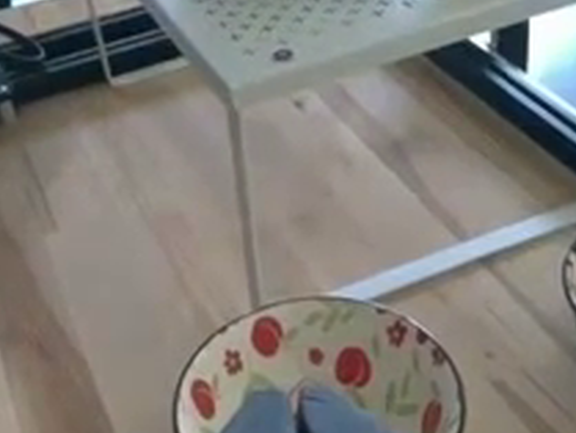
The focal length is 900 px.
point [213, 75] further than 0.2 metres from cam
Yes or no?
Yes.
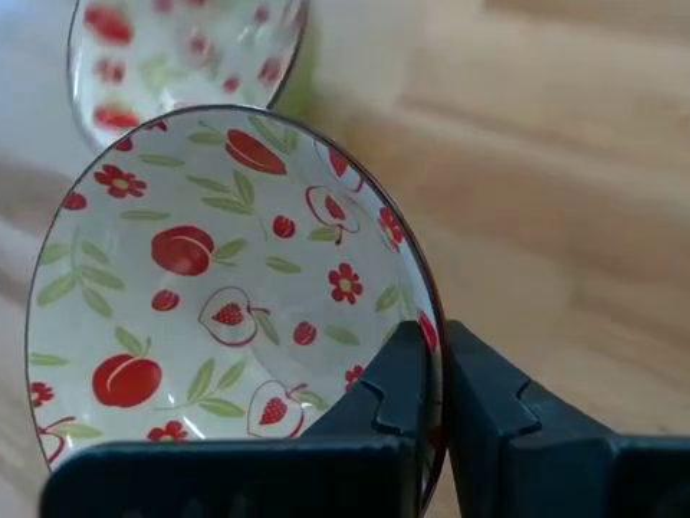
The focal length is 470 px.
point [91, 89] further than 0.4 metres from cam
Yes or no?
No.
